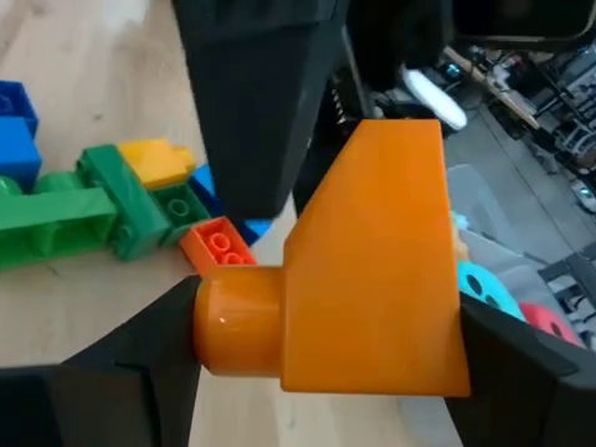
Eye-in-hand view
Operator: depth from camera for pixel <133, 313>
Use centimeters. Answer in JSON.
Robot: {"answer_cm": 21.7}
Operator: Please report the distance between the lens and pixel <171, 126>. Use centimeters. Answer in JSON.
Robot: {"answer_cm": 32.5}
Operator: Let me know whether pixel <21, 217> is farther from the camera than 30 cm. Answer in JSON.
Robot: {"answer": false}
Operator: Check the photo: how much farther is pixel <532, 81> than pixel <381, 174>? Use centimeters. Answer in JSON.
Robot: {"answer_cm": 470.8}
